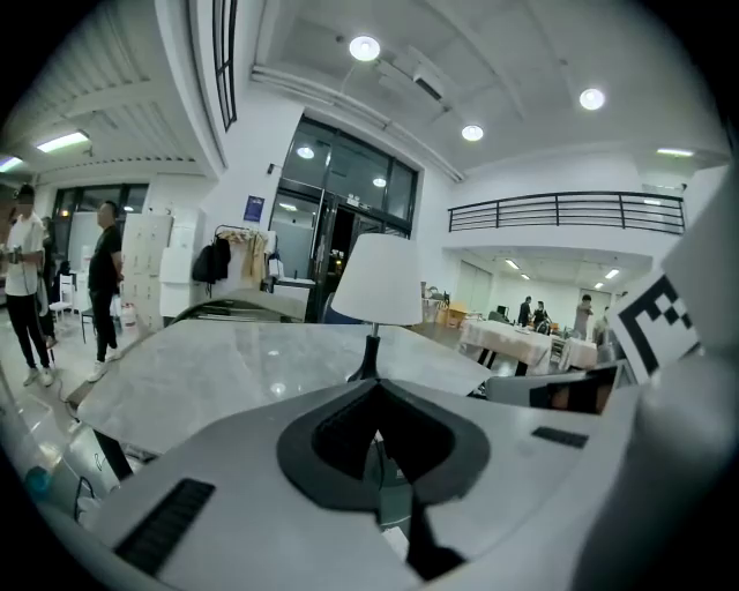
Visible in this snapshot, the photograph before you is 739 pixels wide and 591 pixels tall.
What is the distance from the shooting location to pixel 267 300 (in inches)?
82.67

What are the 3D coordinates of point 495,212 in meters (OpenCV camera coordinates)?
(3.321, -2.161, 3.846)

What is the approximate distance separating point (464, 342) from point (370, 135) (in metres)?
4.837

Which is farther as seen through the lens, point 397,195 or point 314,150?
point 397,195

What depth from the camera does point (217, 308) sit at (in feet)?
5.681

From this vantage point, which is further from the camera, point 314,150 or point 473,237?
point 473,237

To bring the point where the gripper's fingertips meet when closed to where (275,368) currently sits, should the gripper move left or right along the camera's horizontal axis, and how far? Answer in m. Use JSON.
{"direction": "left", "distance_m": 0.269}

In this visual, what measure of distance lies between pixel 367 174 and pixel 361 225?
142.7 centimetres

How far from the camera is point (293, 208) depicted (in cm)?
324.5

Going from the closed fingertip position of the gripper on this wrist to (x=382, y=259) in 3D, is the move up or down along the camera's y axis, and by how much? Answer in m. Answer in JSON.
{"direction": "up", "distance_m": 0.120}

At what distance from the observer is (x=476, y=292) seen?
6516 mm

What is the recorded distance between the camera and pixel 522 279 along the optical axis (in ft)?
17.904

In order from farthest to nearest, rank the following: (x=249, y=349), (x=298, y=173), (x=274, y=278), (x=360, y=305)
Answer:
1. (x=298, y=173)
2. (x=274, y=278)
3. (x=249, y=349)
4. (x=360, y=305)

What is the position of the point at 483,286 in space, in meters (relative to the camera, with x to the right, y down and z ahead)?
(4.780, -0.288, 6.743)

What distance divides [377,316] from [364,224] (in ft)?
13.546

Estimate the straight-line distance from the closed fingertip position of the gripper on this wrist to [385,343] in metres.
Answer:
0.682

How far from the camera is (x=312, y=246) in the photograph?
3.547 metres

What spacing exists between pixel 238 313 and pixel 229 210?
1960 millimetres

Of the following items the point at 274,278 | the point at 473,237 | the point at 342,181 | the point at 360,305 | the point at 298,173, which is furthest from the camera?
the point at 473,237

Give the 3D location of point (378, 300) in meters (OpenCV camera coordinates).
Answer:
(0.012, 0.013, 0.319)

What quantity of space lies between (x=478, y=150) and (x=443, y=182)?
58.44 inches

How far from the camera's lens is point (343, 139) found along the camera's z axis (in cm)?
346.8

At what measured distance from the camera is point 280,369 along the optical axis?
1.371 ft

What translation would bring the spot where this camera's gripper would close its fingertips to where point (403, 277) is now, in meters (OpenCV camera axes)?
(0.054, -0.085, 0.226)

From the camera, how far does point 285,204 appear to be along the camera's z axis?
314.6 cm

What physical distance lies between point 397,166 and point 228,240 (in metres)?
4.680

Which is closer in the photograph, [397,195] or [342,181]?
[342,181]
